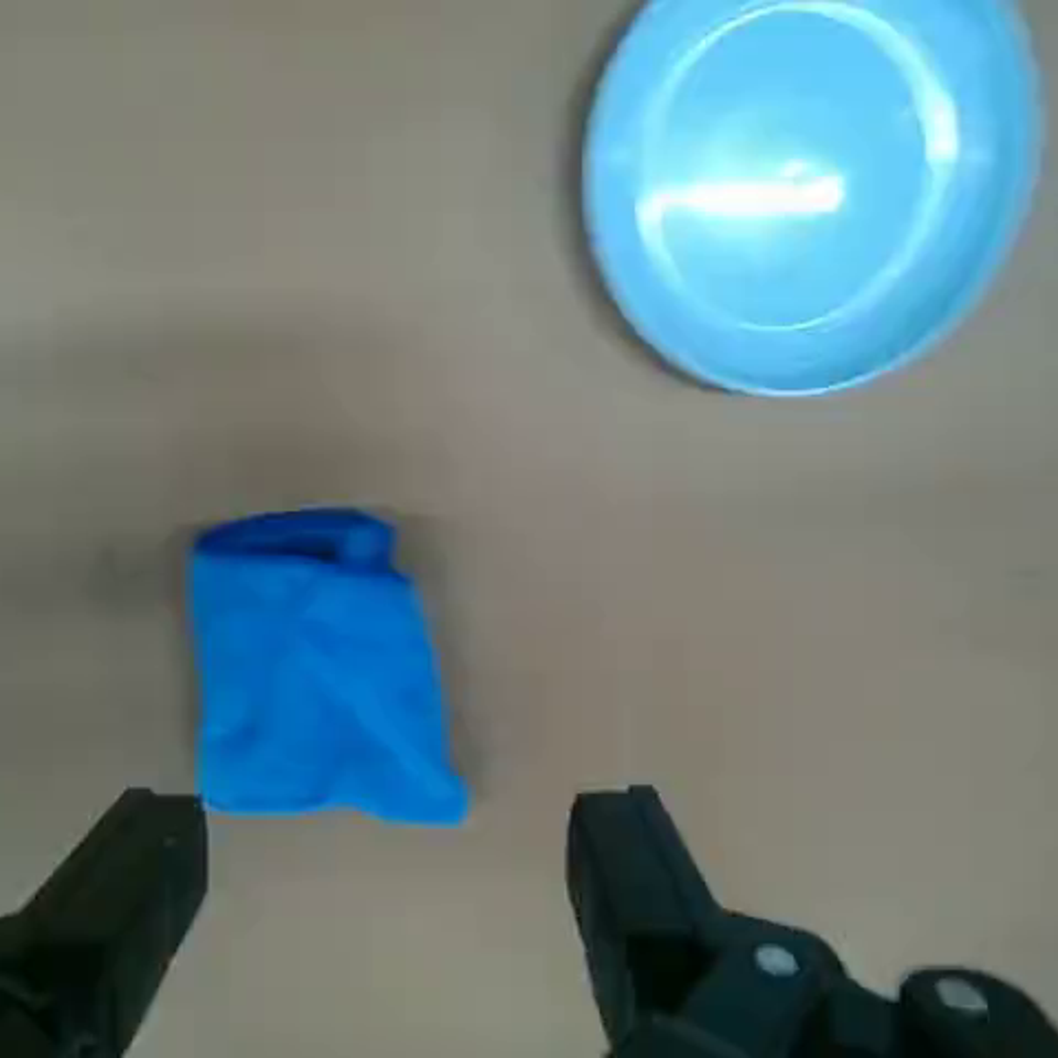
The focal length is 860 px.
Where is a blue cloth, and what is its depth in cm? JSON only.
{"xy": [318, 668], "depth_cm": 41.5}
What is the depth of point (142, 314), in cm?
39.7
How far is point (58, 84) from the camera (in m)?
0.368
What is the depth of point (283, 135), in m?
0.378
